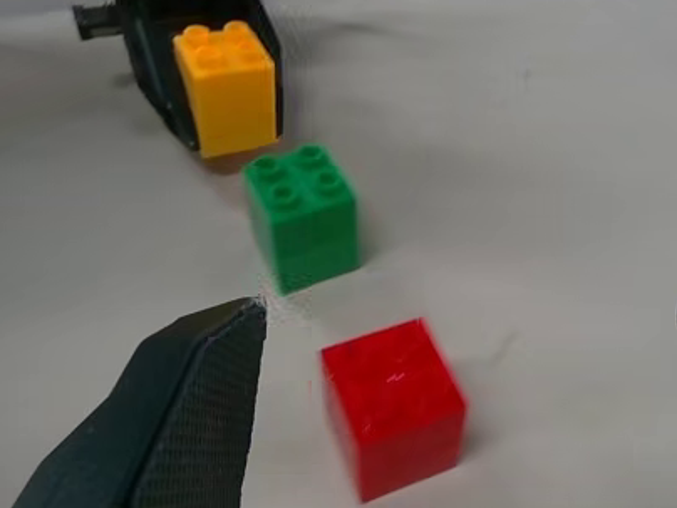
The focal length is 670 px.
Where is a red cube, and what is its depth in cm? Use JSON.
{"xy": [394, 401], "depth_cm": 15.9}
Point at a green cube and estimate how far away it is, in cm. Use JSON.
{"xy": [305, 220], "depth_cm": 20.8}
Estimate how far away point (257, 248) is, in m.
0.240
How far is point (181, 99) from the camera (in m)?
0.258
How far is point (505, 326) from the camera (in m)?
0.221
